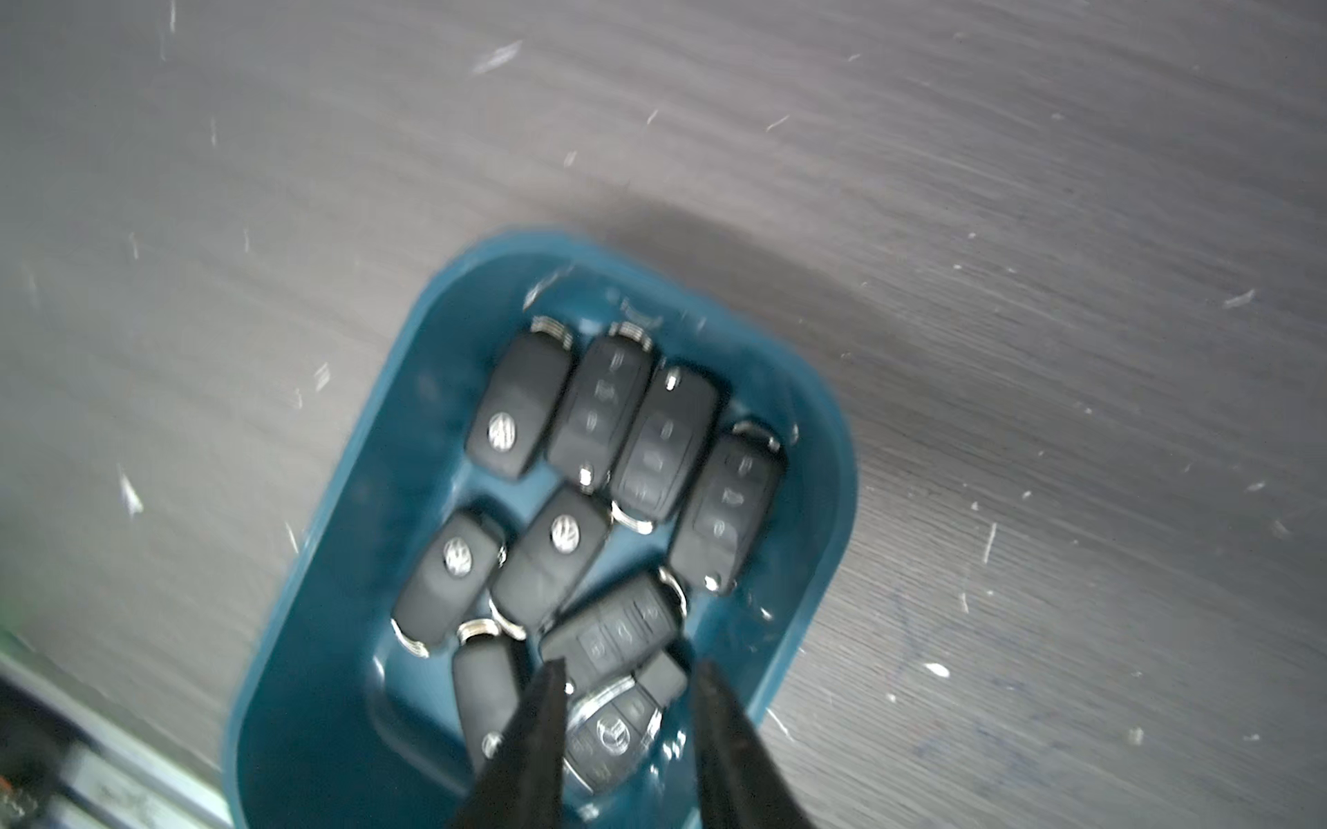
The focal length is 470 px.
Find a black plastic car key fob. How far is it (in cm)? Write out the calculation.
Position in the image: (674, 418)
Endpoints: (629, 528), (695, 371)
Apparent span = sqrt((695 - 629)**2 + (528 - 371)**2) = 170 px
Actual span ~ 7.0 cm
Depth = focal length * actual span / apparent span = 470 * 7.0 / 170 = 19.4 cm
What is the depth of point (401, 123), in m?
0.236
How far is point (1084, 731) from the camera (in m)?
0.195
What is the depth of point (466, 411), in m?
0.206
